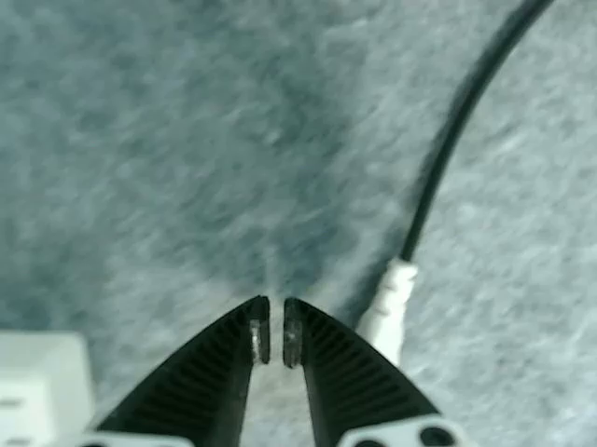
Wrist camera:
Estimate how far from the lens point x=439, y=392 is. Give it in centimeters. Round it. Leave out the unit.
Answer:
14
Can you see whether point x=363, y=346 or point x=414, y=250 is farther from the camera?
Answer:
point x=414, y=250
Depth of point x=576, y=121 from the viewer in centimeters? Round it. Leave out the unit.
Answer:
12
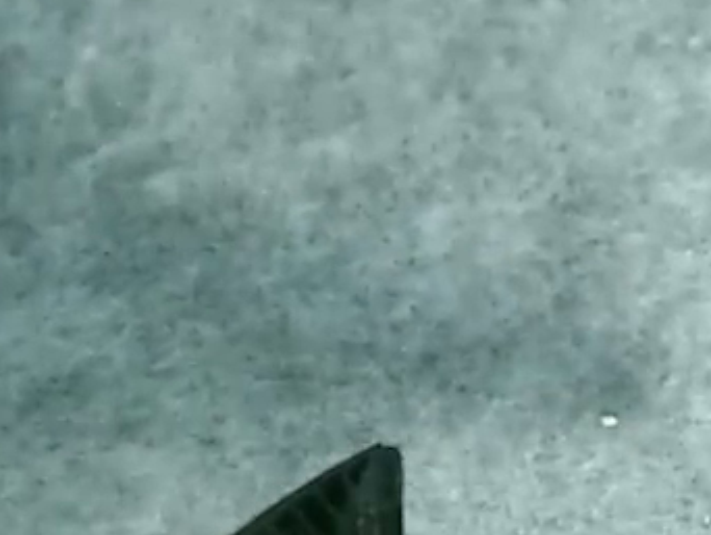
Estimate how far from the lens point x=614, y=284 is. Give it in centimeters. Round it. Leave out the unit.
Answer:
13
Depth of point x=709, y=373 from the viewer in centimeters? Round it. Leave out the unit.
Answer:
13
